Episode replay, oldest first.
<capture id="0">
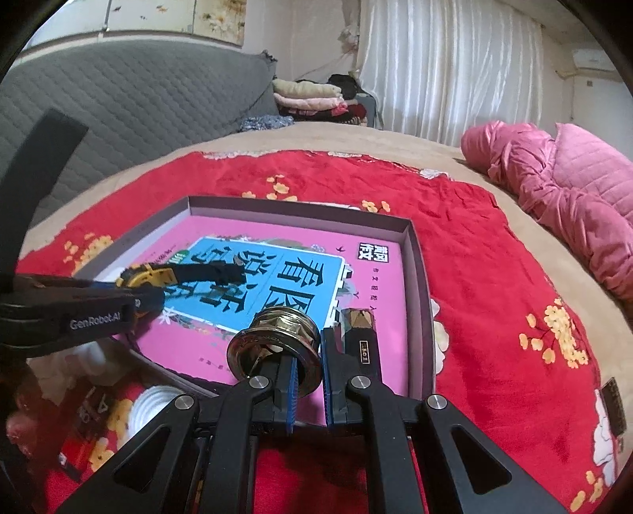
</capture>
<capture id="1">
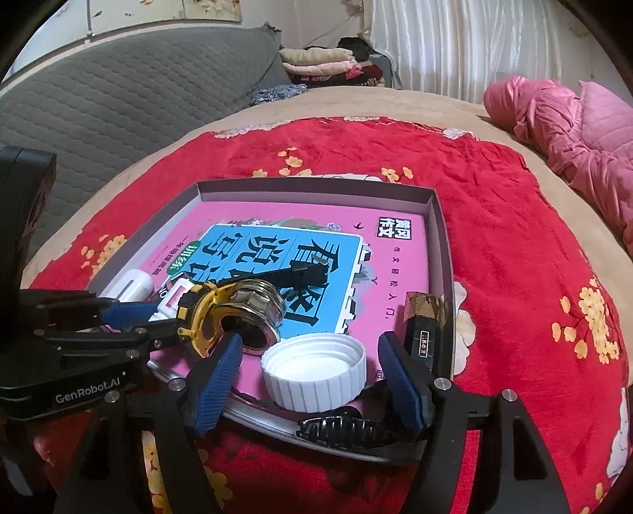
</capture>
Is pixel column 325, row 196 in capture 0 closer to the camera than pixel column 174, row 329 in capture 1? No.
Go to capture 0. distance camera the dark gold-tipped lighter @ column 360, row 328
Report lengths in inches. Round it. About 5 inches.
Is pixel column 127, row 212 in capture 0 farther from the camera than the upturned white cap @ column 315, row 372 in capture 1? Yes.
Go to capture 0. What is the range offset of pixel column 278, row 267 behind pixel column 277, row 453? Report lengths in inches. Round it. About 5 inches.
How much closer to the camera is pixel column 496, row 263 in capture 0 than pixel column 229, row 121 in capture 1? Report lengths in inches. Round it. 19 inches.
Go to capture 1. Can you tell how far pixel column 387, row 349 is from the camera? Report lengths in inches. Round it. About 4 inches.
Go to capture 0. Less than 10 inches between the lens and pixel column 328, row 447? Yes.
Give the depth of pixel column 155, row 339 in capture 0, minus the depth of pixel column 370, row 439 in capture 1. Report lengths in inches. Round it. 3 inches.
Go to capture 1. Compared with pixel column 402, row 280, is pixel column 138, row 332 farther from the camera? No.
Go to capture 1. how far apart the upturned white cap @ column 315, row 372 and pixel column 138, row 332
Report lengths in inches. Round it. About 4 inches.
